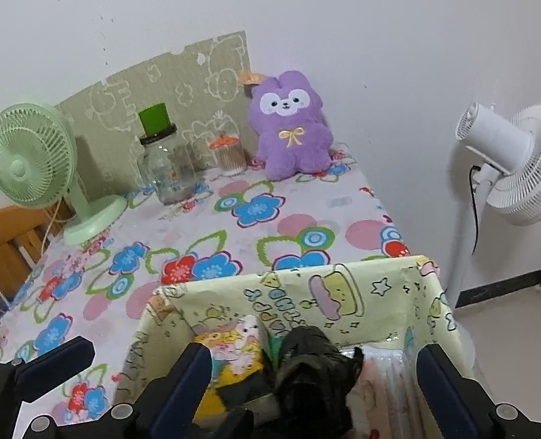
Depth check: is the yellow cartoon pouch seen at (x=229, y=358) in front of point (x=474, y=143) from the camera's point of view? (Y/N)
Y
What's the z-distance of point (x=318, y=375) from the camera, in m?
0.122 m or so.
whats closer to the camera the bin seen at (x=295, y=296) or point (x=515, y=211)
The bin seen at (x=295, y=296) is closer to the camera.
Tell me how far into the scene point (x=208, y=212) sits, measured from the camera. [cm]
Close to 51.7 cm.
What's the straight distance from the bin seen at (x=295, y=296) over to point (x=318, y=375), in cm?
They're about 8.2 cm apart.
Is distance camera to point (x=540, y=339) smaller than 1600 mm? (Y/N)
Y
